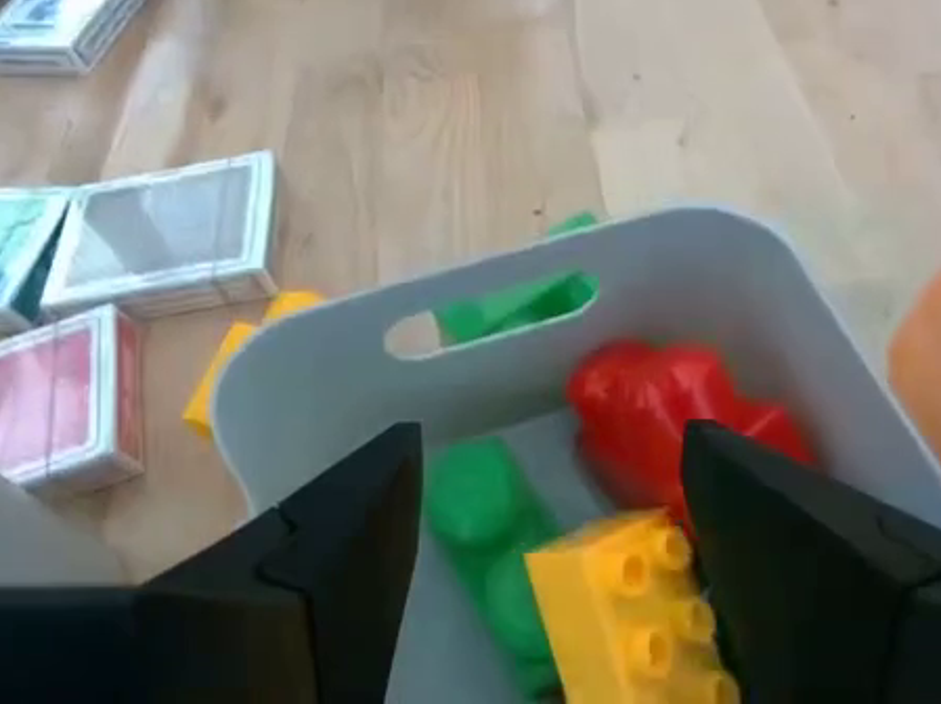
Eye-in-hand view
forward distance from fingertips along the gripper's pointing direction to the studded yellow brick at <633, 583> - 1.7 centimeters
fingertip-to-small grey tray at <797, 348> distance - 7.7 centimeters
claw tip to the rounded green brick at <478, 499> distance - 7.3 centimeters
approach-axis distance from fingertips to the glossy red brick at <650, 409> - 4.2 centimeters
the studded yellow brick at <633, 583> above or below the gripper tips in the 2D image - Below
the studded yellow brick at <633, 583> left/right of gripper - Right
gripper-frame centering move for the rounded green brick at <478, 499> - 1.2 centimeters to the left, 4.7 centimeters down
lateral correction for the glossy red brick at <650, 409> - Right
